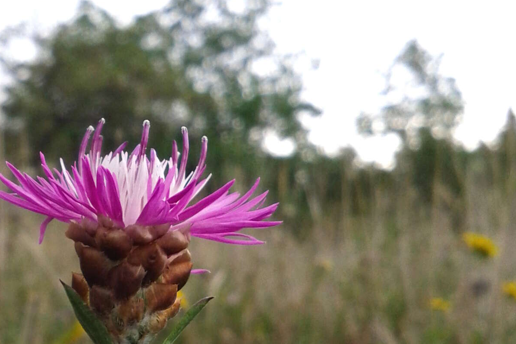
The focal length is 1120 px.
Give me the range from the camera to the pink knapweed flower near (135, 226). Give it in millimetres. Its depth is about 152 millimetres.
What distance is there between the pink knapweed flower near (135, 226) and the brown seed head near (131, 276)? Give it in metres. Looks like 0.007 metres.
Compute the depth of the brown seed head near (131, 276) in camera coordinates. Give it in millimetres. The depth is 152 millimetres.
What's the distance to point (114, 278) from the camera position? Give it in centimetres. Maybe 15.3 centimetres.
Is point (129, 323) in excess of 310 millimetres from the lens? nope
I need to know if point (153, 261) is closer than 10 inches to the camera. yep
